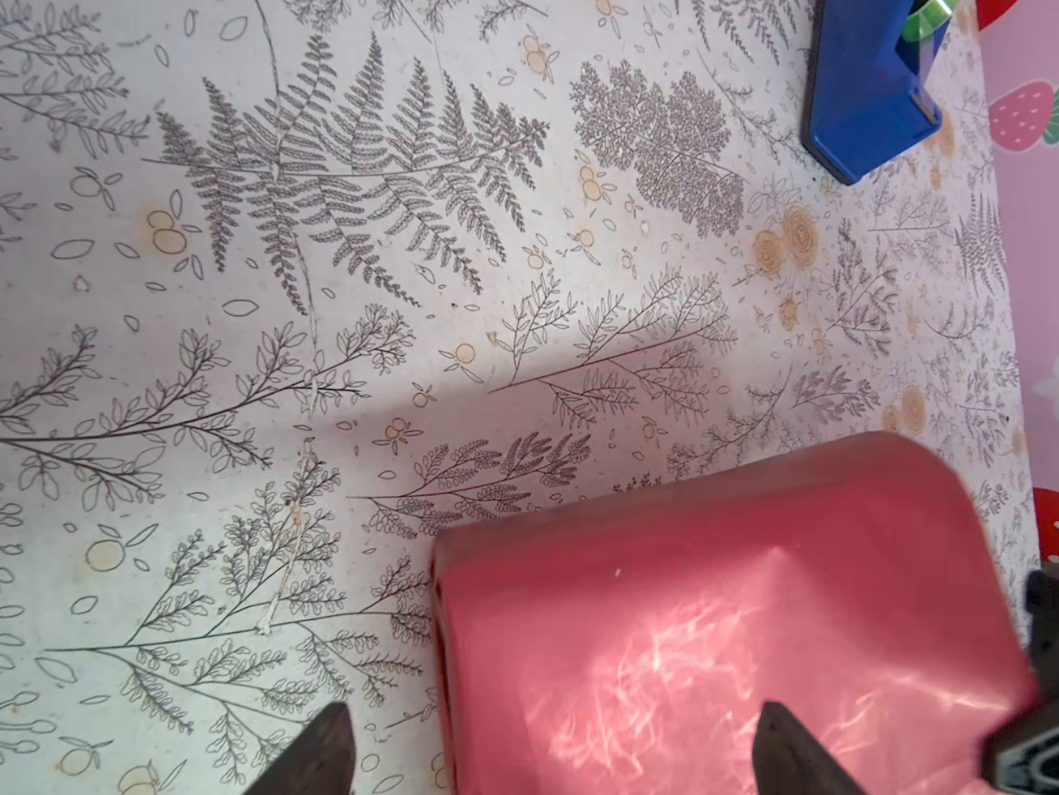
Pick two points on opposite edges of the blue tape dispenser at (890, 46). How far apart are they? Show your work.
True span ≈ 7.8 cm
Edges: (816, 32), (934, 55)
Span in the image = sqrt((934 - 816)^2 + (55 - 32)^2) = 120 px
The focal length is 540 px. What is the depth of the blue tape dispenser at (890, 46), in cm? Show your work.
Distance from the camera = focal length * true span / span in the image = 540 * 7.8 / 120 = 35.1 cm
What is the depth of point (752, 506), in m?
0.18
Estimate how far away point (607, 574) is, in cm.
16.6
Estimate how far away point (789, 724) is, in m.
0.08
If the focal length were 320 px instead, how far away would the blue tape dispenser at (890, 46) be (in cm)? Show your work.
Distance from the camera = focal length * true span / span in the image = 320 * 7.8 / 120 = 20.8 cm
